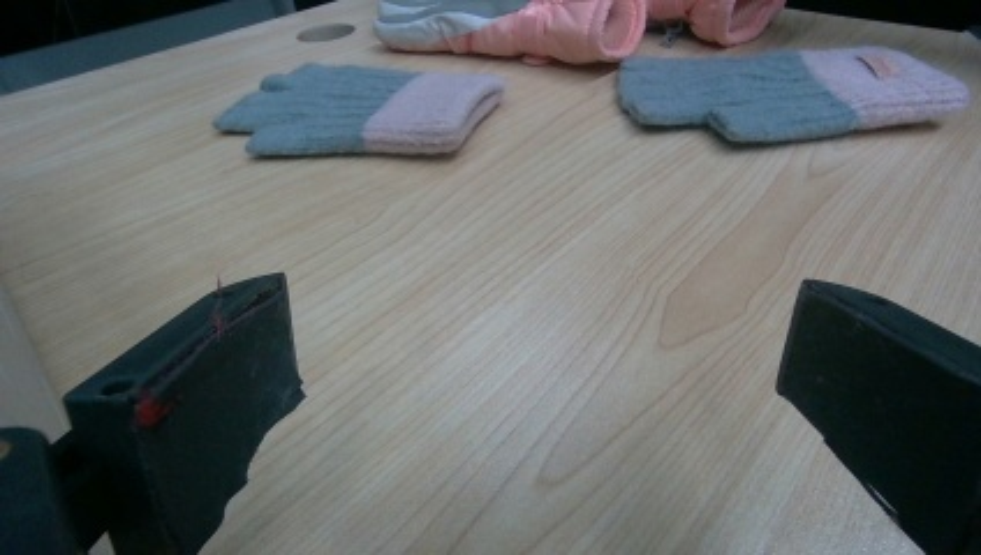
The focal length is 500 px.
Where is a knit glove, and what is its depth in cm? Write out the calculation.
Location: (341, 109)
Opposite edges: (225, 112), (493, 108)
Size in pixels = sqrt((493 - 225)**2 + (112 - 108)**2) = 268 px
Physical size ~ 15.8 cm
Depth = focal length * physical size / size in pixels = 500 * 15.8 / 268 = 29.5 cm
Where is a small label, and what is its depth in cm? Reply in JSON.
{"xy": [878, 63], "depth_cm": 26.5}
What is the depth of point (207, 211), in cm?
23.1
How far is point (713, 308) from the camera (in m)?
0.167
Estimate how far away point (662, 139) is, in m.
0.254
